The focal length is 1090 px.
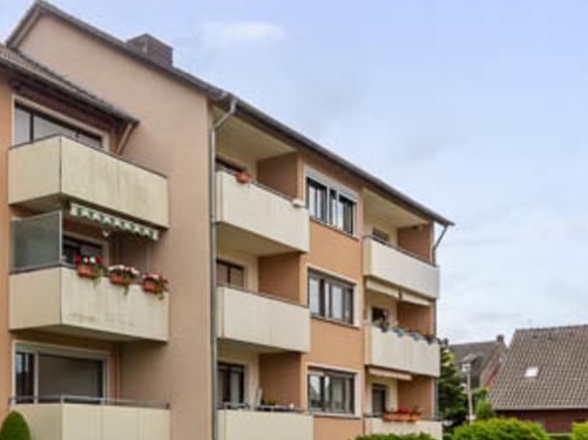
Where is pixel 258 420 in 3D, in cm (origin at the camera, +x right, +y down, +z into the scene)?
(-94, 532, 2893)

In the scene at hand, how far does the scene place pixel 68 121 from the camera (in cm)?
2735

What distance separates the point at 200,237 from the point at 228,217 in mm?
928

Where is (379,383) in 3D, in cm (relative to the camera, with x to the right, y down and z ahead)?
(316, 610, 4119)

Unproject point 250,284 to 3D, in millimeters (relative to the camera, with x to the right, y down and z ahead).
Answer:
(-1309, 1931, 32651)

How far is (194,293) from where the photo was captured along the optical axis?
2742cm

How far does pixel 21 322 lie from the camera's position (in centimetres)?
2425

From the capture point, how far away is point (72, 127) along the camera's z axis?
27.6 metres

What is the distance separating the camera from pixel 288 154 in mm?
33259

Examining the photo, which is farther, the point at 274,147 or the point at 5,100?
the point at 274,147

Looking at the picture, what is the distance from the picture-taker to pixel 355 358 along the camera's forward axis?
119 ft

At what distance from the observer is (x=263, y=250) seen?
3197 centimetres

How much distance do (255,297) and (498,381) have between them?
33.5 meters

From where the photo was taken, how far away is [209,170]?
27740mm

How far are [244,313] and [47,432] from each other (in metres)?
6.73

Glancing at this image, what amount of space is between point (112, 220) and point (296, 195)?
853 centimetres

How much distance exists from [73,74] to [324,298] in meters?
10.9

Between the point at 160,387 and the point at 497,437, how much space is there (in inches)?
339

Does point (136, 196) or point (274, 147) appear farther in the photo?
point (274, 147)

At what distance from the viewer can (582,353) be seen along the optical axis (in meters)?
59.1
